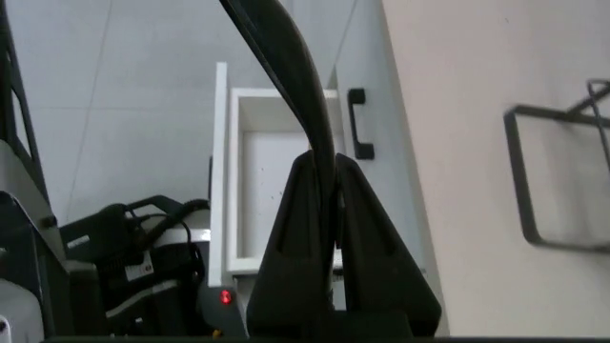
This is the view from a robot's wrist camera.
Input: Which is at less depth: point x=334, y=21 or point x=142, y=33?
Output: Point x=334, y=21 is closer.
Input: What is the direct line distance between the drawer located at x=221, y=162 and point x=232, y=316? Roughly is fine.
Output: approx 39 cm
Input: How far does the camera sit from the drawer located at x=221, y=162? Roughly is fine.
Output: The camera is 49 cm from the drawer located at x=221, y=162.
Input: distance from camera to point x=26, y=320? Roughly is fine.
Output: Point x=26, y=320 sits about 23 cm away.
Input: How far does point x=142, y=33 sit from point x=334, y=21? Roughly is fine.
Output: ~97 cm
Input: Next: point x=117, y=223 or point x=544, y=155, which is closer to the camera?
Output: That's point x=544, y=155.
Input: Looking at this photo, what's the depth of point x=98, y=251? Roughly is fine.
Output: I'd estimate 67 cm.
